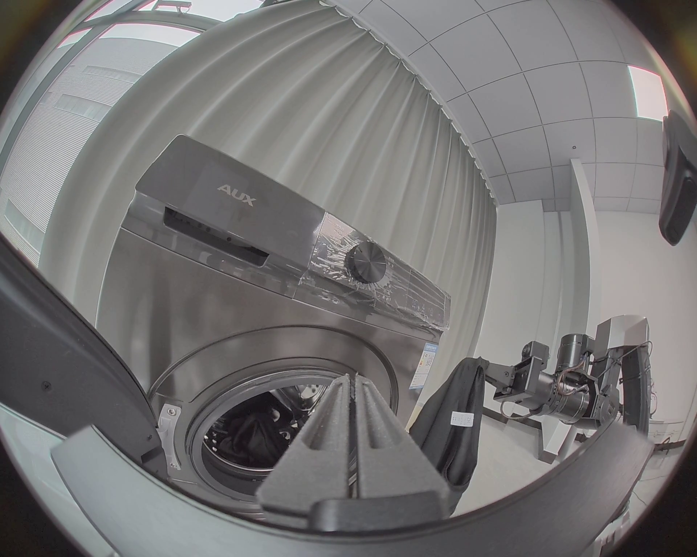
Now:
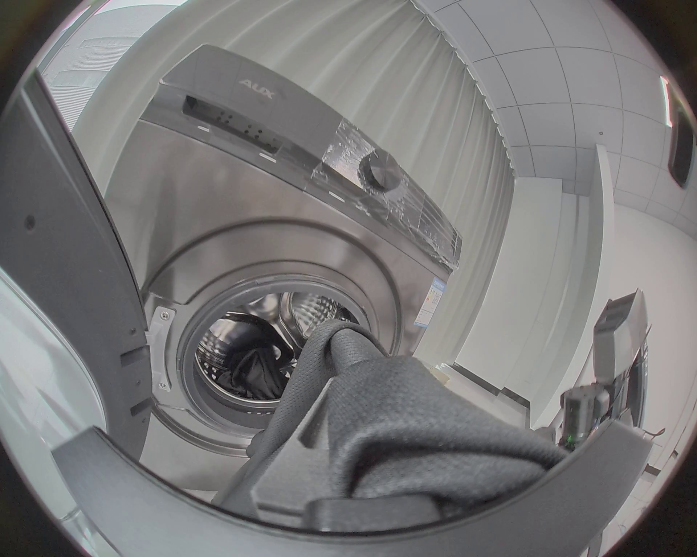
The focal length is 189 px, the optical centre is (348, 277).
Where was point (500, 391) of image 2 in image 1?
[509, 417]
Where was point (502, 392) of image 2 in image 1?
[511, 419]
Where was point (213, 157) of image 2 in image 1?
[202, 273]
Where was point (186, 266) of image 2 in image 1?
[187, 371]
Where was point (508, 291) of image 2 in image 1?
[503, 318]
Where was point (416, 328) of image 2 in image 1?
[412, 390]
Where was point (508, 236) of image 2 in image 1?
[496, 265]
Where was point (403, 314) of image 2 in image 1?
[398, 380]
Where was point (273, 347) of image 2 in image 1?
[272, 410]
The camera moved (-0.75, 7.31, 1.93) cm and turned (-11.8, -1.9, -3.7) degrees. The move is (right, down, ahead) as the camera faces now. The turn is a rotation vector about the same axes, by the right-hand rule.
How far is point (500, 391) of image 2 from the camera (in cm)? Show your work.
Same point in image 1: (509, 417)
Lens distortion: too large to triangulate
Estimated depth ≈ 162.2 cm
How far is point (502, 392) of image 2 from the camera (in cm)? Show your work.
Same point in image 1: (511, 419)
Lens distortion: too large to triangulate
Estimated depth ≈ 162.2 cm
